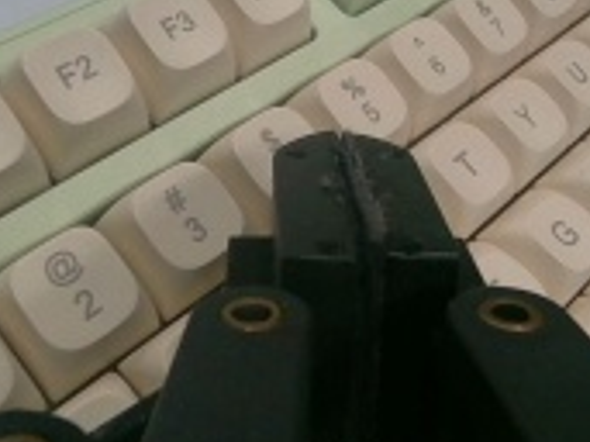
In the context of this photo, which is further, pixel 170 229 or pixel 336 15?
pixel 336 15

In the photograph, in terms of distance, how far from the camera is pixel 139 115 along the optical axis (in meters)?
0.114

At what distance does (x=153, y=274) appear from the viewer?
4.01 inches

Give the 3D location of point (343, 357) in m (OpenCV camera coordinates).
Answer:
(0.005, 0.014, 0.078)

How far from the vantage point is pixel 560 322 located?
7.2 cm

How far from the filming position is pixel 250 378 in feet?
0.205

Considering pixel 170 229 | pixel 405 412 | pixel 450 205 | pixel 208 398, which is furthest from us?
pixel 450 205

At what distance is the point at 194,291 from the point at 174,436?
0.161 feet

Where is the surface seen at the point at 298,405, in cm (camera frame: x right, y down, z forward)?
(0.0, 1.4, 6.0)

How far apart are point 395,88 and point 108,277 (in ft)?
0.195

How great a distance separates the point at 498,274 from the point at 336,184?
0.124 ft

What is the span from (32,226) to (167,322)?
0.024 meters

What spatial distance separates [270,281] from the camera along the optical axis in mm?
85

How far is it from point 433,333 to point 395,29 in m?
0.081

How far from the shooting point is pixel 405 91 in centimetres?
13.2

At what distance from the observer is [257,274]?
85 mm

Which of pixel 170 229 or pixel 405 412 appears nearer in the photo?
pixel 405 412

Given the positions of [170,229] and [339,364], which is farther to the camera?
[170,229]

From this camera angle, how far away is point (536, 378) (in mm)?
64

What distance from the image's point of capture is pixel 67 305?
9.5cm

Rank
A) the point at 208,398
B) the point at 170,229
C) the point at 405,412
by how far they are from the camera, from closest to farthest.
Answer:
1. the point at 208,398
2. the point at 405,412
3. the point at 170,229

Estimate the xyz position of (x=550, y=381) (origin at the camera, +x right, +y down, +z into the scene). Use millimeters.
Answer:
(21, 13, 64)
